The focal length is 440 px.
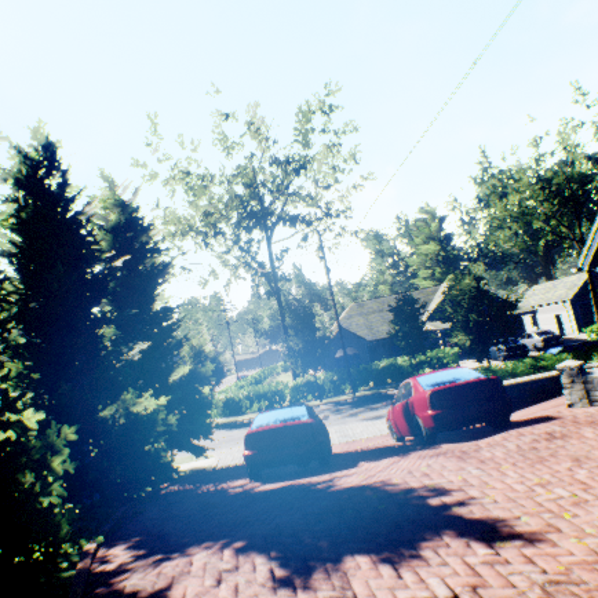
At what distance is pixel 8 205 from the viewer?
10887 millimetres

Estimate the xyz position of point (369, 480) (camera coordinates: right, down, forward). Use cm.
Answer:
(121, 313, 761)

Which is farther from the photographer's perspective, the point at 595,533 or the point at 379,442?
the point at 379,442

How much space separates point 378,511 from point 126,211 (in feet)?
51.1

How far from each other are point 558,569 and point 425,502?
2179mm

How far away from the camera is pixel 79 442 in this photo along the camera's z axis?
11.4 m

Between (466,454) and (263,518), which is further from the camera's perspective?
(466,454)

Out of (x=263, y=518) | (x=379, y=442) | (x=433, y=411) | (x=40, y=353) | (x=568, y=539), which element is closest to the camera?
(x=568, y=539)

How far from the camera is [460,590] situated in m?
3.93

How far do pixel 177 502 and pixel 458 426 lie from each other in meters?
6.33

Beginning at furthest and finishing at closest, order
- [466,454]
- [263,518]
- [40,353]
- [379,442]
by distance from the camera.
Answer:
[379,442]
[40,353]
[466,454]
[263,518]

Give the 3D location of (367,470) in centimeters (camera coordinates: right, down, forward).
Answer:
(132, 338, 867)

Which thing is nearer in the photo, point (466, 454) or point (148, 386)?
point (466, 454)

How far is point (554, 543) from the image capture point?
14.4ft

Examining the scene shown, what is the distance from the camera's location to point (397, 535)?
17.1 feet

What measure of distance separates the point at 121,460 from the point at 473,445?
330 inches

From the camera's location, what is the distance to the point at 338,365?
43205mm

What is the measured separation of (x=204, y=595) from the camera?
4644 millimetres

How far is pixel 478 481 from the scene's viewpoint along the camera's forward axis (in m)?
6.41

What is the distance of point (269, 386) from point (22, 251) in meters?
24.1

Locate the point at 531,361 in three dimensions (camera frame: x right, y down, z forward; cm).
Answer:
(931, 255, 1814)

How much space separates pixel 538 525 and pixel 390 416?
25.9ft

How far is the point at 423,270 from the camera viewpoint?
79.6 meters
